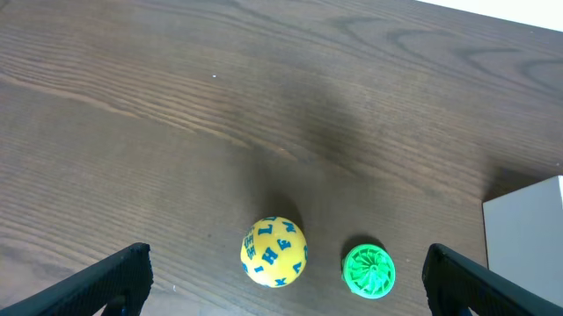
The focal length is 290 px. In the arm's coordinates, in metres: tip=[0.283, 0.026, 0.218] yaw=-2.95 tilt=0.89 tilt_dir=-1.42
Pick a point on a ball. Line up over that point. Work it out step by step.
Ball: at (274, 244)
Going straight down, the gripper lands at: (271, 278)
Offset right in the picture ≈ 0.002 m
Offset up in the picture ≈ 0.028 m
Picture right, in the arm's axes = (cos(yaw), sin(yaw)) = (cos(-2.95), sin(-2.95)) = (-0.982, -0.190)
Picture up, in the arm's axes = (-sin(yaw), cos(yaw)) = (0.190, -0.982)
Move = offset right × picture right + offset up × picture up = 0.002 × (-0.982, -0.190) + 0.028 × (0.190, -0.982) = (0.003, -0.028) m
New position = tip + move = (0.283, 0.026) + (0.003, -0.028) = (0.286, -0.002) m
Distance to move = √(0.003² + (-0.028)²) = 0.028 m
Lined up already (within 0.02 m)? 0.028 ≥ 0.02, so no
